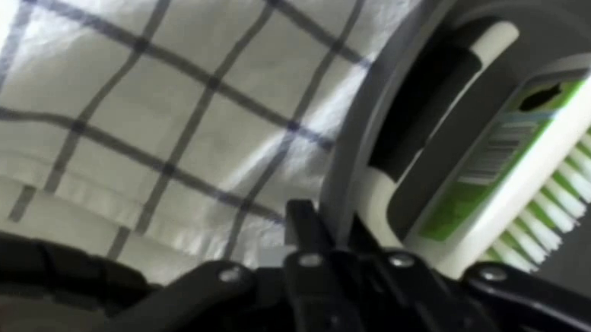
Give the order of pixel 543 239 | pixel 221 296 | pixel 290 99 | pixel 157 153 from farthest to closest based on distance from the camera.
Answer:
pixel 290 99 > pixel 157 153 > pixel 543 239 > pixel 221 296

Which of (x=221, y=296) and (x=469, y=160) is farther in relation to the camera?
(x=469, y=160)

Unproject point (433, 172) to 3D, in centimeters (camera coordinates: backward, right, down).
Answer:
(-19.2, 4.5, 0.2)

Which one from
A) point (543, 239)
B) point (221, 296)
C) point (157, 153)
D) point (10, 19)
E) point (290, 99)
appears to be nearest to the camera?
point (221, 296)

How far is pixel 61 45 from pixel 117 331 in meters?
0.107

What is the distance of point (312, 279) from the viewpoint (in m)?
0.119

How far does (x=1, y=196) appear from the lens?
0.612ft

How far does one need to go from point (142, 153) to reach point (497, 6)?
0.129m

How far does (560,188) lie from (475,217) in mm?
33

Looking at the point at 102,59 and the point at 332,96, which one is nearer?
the point at 102,59

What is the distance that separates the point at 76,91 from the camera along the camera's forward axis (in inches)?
7.22

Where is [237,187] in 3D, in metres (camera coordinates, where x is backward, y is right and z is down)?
(-0.225, -0.024, 0.009)

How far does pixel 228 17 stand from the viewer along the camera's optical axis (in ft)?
0.668

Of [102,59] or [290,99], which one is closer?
[102,59]

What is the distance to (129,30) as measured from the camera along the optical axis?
0.182 meters

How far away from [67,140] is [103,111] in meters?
0.017

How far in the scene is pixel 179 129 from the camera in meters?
0.213

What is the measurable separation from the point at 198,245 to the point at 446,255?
9.5 cm

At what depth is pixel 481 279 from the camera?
0.430ft

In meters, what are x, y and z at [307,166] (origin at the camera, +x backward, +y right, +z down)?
(-0.236, 0.005, 0.000)

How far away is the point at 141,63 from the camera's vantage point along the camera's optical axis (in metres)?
0.194

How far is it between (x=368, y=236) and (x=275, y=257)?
28mm

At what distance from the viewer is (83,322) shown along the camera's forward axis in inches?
8.25
